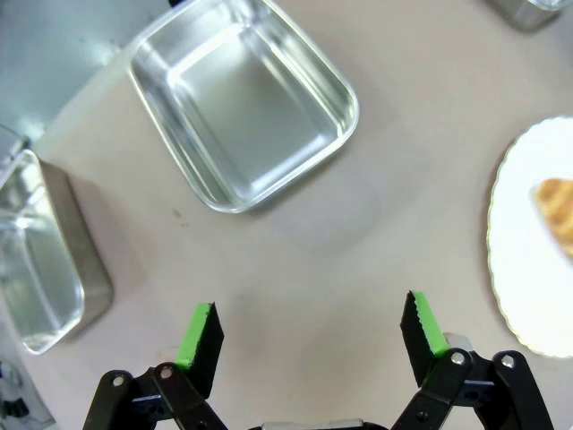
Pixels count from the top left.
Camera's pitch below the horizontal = 80°
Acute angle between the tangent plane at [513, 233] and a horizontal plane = 7°
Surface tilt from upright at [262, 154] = 90°
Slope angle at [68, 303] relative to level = 4°
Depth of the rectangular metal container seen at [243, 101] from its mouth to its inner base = 5.3 cm
